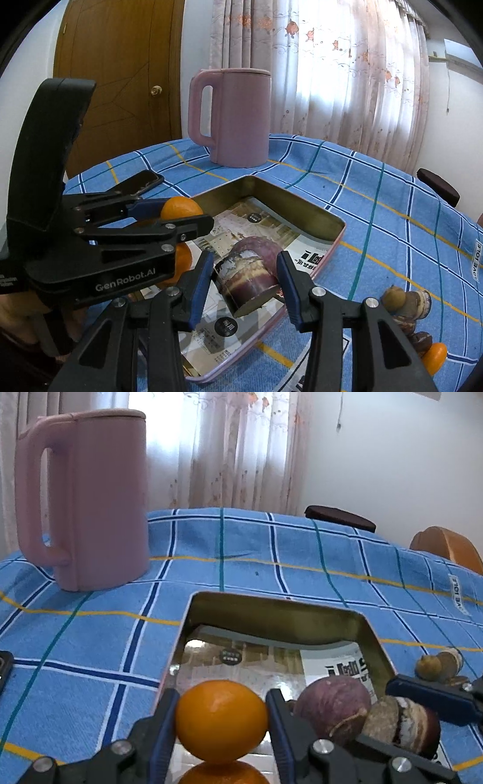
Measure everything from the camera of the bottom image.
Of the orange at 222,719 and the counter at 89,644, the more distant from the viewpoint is the counter.
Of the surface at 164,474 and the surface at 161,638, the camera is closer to the surface at 161,638.
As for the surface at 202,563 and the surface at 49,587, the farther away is the surface at 202,563.
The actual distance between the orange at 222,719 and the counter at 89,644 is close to 16.5 centimeters.
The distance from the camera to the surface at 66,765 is 5.7 centimeters.
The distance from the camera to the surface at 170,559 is 37.3 centimeters.
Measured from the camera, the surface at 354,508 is 233.9 centimeters away.
